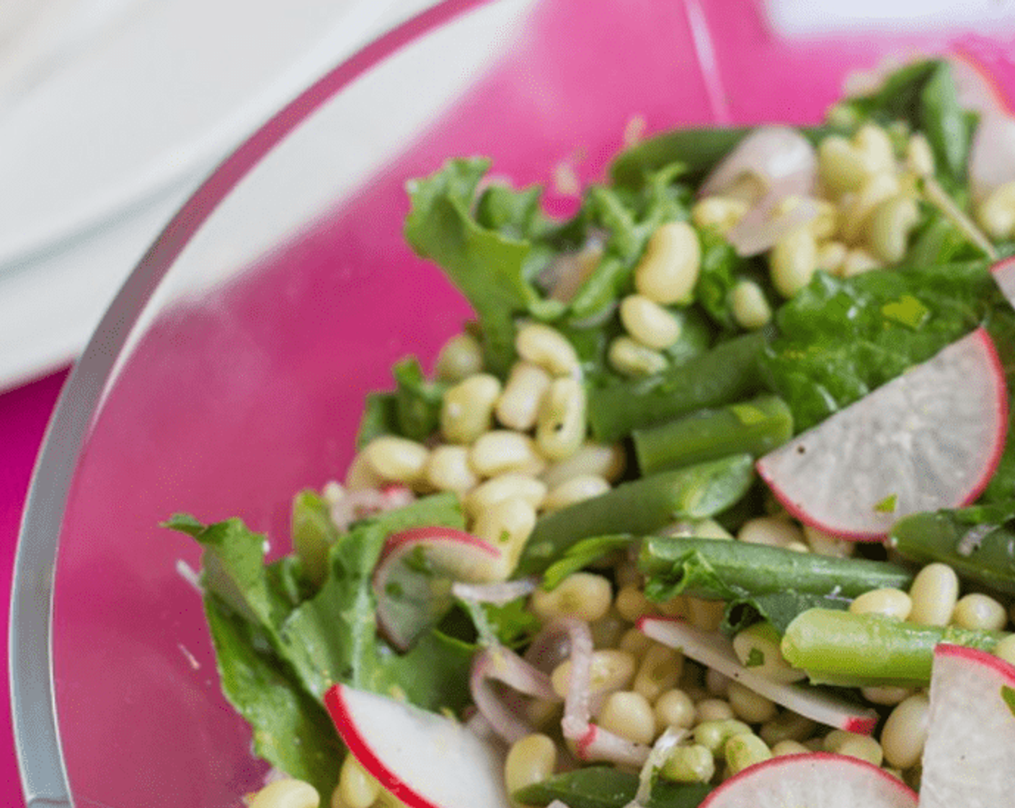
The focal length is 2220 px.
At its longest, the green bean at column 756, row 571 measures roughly 1.7 inches.
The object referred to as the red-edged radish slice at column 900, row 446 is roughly 1.6 inches long.
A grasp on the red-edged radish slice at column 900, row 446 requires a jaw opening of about 0.9 inches.
